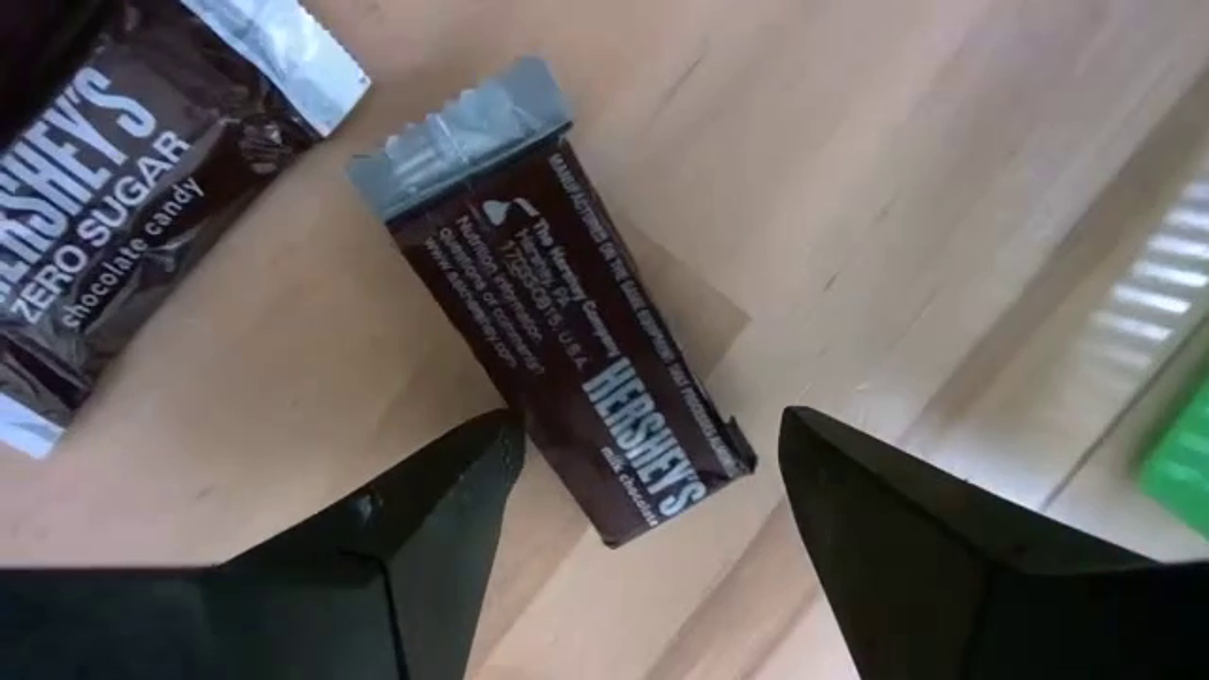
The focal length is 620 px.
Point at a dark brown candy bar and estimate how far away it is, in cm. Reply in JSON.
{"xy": [476, 187], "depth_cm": 8.6}
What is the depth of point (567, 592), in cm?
11.8
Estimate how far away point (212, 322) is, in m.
0.092
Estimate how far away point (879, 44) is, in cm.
10.0
